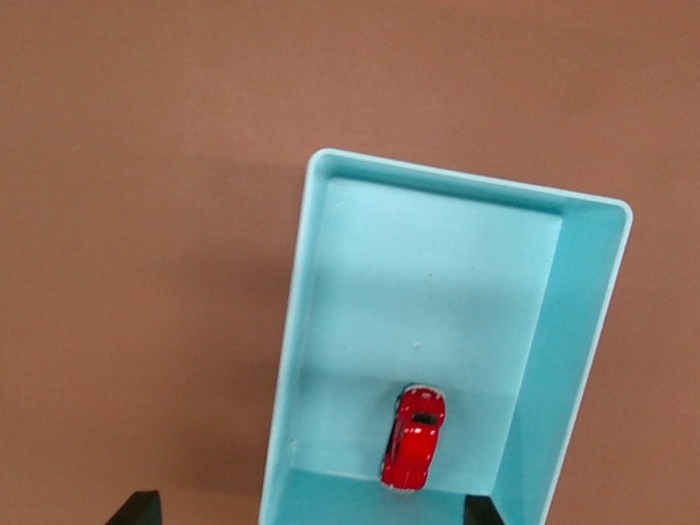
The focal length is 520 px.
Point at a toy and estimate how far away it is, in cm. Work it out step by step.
Pixel: (413, 436)
Edges: (400, 490), (428, 387)
Size in pixels = sqrt((428 - 400)^2 + (490 - 387)^2) = 107 px
Actual size: about 10.4 cm
Distance from the camera = focal length * actual size / size in pixels = 520 * 10.4 / 107 = 50.5 cm
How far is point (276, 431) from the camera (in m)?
0.403
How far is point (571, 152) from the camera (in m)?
0.457
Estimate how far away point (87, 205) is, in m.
0.466
